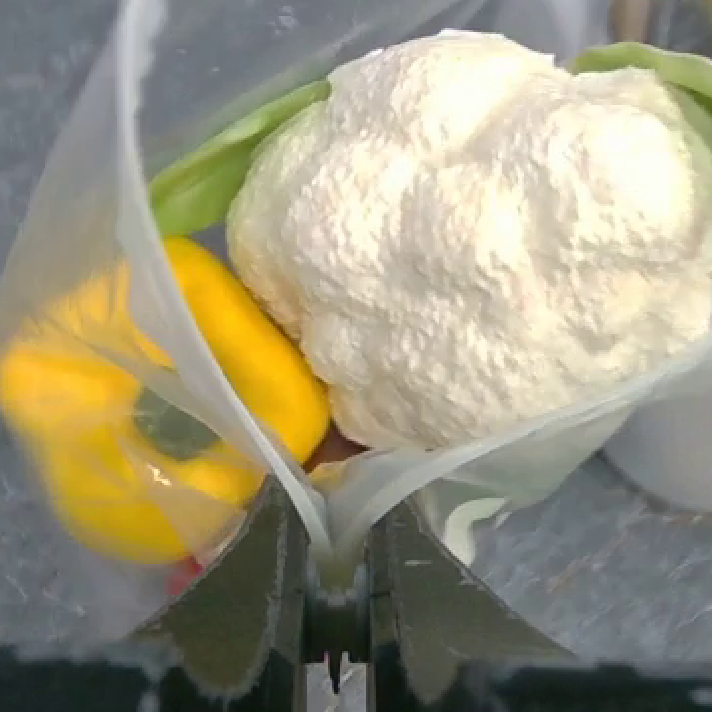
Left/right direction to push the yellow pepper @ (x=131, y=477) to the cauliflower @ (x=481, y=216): right.
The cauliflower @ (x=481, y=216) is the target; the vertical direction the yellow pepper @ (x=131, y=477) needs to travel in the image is up.
